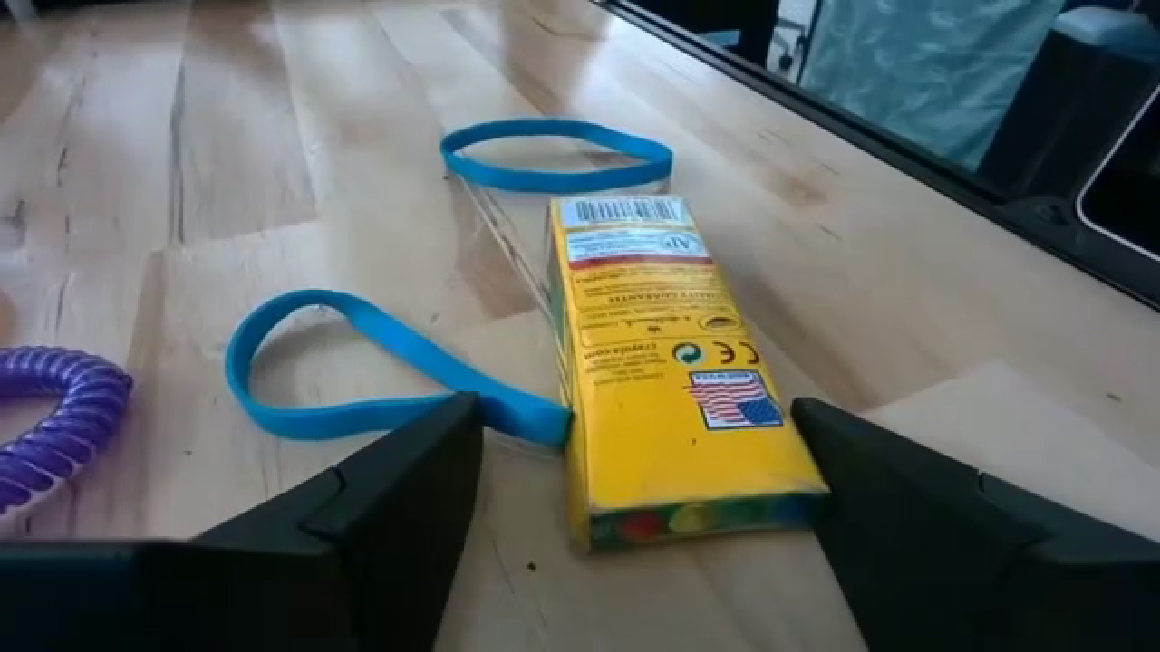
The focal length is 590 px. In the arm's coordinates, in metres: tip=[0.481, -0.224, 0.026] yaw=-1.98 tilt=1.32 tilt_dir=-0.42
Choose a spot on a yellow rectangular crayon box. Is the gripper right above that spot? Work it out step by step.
Yellow rectangular crayon box: at (691, 462)
Spot straight below the gripper: (638, 432)
Offset right in the picture ≈ 0.006 m
Offset up in the picture ≈ -0.016 m
Picture right, in the arm's axes = (cos(yaw), sin(yaw)) = (cos(-1.98), sin(-1.98)) = (-0.398, -0.917)
Picture up, in the arm's axes = (-sin(yaw), cos(yaw)) = (0.917, -0.398)
Move = offset right × picture right + offset up × picture up = 0.006 × (-0.398, -0.917) + (-0.016) × (0.917, -0.398) = (-0.017, 0.001) m
Goal = tip + move = (0.481, -0.224) + (-0.017, 0.001) = (0.464, -0.223) m
Length of the move = √((-0.017)² + 0.001²) = 0.017 m
Lined up (within 0.02 m)? 0.017 < 0.02, so yes
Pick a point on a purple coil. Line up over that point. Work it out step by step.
Purple coil: at (78, 377)
Spot straight below the gripper: (638, 432)
Offset right in the picture ≈ -0.108 m
Offset up in the picture ≈ 0.008 m
Picture right, in the arm's axes = (cos(yaw), sin(yaw)) = (cos(-1.98), sin(-1.98)) = (-0.398, -0.917)
Picture up, in the arm's axes = (-sin(yaw), cos(yaw)) = (0.917, -0.398)
Move = offset right × picture right + offset up × picture up = -0.108 × (-0.398, -0.917) + 0.008 × (0.917, -0.398) = (0.050, 0.096) m
Goal = tip + move = (0.481, -0.224) + (0.050, 0.096) = (0.531, -0.128) m
Length of the move = √(0.050² + 0.096²) = 0.108 m
Lined up to begin with (within 0.02 m)? 0.108 ≥ 0.02, so no
